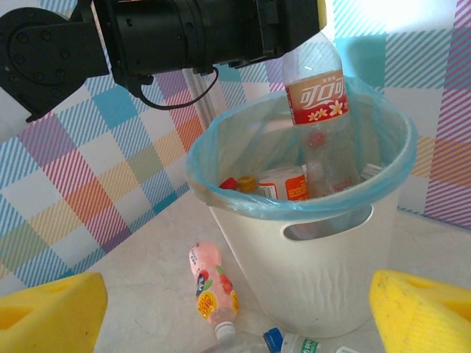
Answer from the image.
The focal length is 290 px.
Question: How wide should I open the fingers to get around the pink bottle located at (216, 297)?
Answer: approx. 6.4 cm

Question: From this photo, how wide is the red flowered label located at (316, 98)?
Answer: approx. 5.8 cm

Question: If I'm looking through this camera, how far away is the red flowered label located at (316, 98)?
Answer: approx. 29.2 cm

Question: What's the as-the-crow-flies distance from the pink bottle located at (216, 297) to the red flowered label located at (316, 98)?
Answer: approx. 34.6 cm

